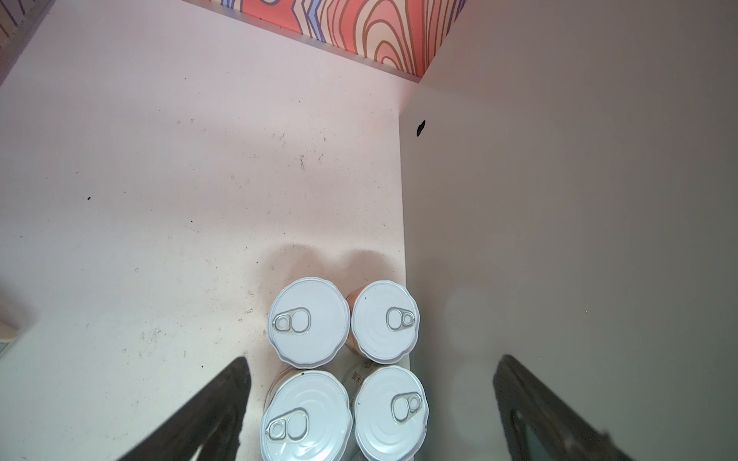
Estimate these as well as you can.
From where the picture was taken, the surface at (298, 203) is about 33.3cm away.
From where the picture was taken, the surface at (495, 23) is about 23.6cm away.
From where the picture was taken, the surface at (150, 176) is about 28.7cm away.
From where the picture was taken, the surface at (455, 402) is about 22.6cm away.
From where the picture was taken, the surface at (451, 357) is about 23.8cm away.
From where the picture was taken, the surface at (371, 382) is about 23.9cm away.
